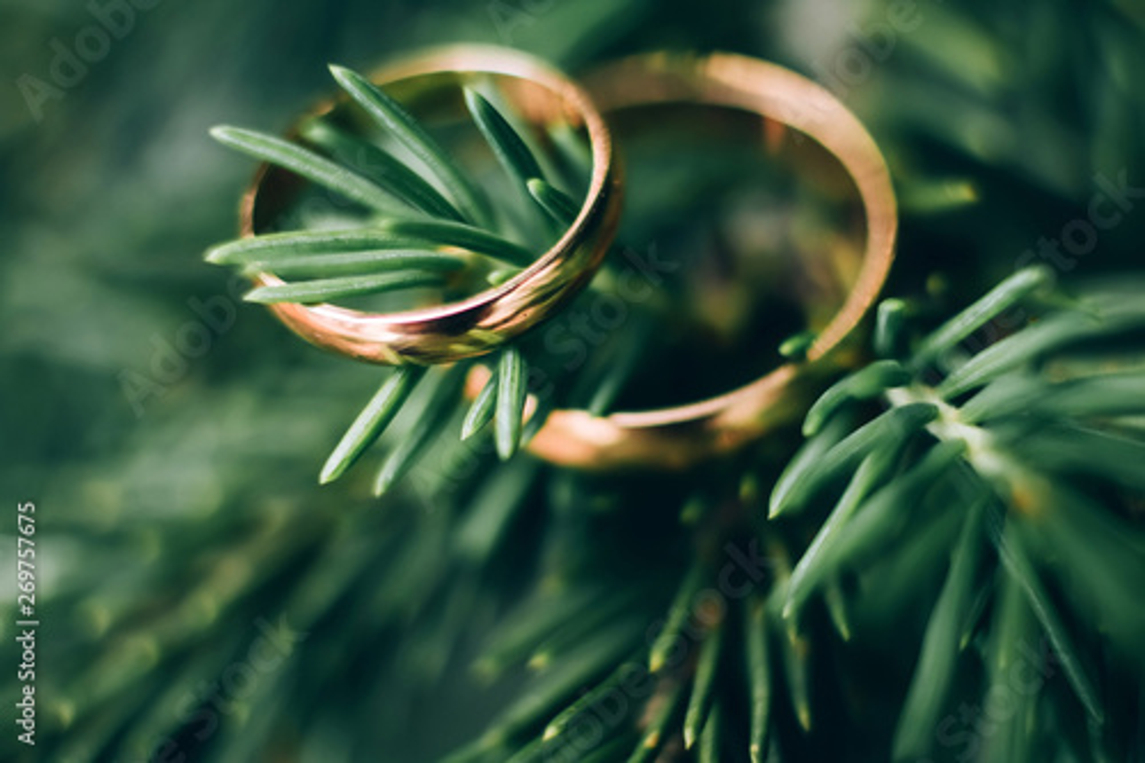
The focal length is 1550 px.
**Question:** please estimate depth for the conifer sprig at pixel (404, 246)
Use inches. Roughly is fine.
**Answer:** 3

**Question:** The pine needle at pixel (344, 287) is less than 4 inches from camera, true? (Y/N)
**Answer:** Y

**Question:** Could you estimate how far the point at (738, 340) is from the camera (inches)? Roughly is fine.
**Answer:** 4

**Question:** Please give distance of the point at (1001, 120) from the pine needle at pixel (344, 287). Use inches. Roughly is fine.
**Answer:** 2

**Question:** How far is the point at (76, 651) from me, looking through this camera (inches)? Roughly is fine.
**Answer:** 3

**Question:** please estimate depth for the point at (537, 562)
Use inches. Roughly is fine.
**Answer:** 4

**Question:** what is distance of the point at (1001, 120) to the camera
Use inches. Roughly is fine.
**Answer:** 4

